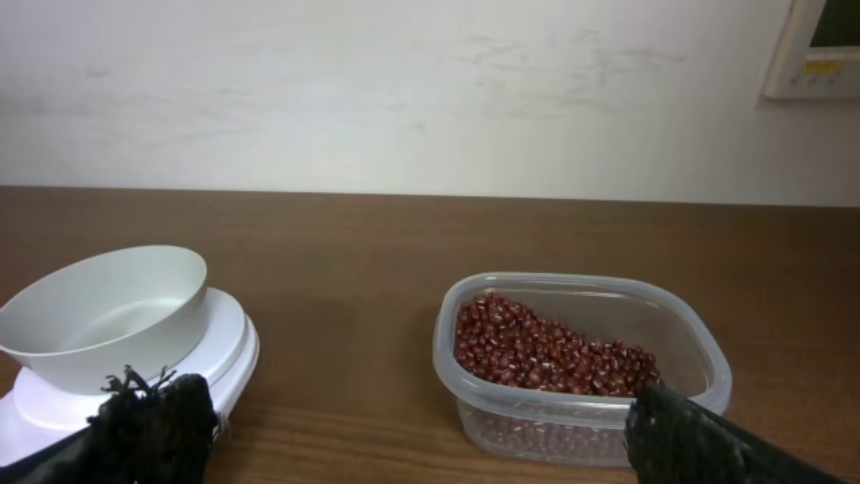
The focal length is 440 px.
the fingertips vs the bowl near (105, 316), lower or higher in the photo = lower
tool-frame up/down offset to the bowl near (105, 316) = down: 4.6 inches
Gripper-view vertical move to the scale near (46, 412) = down
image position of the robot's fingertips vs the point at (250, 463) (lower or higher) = higher
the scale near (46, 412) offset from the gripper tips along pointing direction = 4.9 inches
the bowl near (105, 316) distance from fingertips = 13.3 inches
